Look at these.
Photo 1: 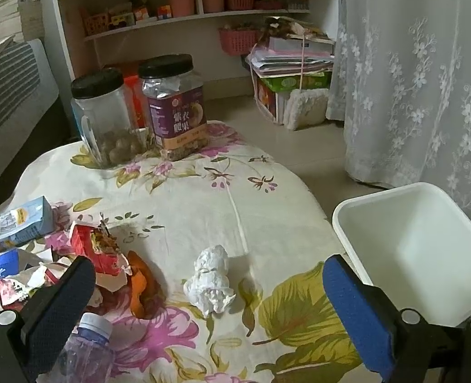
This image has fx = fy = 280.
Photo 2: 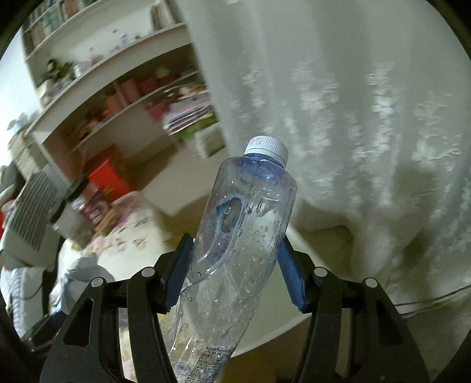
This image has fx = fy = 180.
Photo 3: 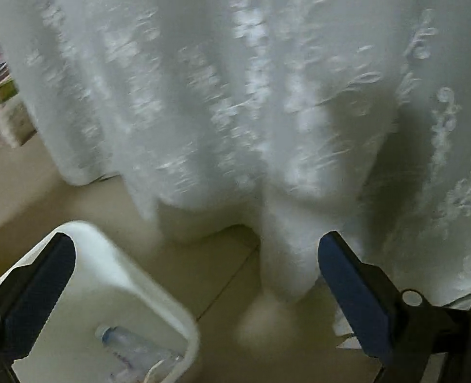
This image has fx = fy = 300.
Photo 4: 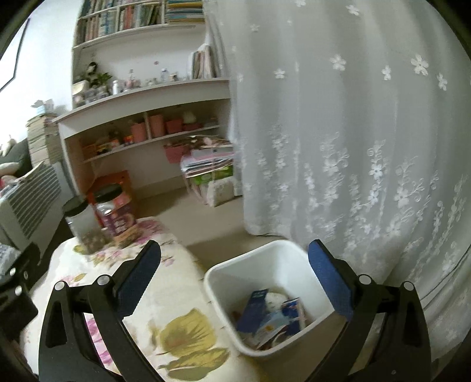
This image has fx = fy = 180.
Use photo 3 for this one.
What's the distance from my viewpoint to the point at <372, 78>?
14.1 cm.
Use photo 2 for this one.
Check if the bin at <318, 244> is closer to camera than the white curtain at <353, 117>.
Nope.
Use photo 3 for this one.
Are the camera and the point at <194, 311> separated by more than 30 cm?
Yep.
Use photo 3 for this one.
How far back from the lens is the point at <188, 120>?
34.1 cm.
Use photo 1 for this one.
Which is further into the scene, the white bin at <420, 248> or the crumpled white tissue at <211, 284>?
The white bin.
